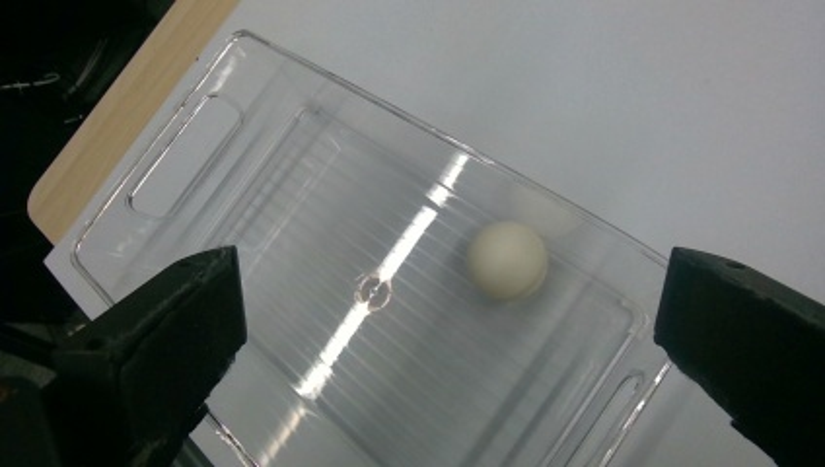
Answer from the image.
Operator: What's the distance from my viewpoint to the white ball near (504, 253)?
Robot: 21.7 cm
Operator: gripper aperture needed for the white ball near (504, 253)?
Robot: 4.0 cm
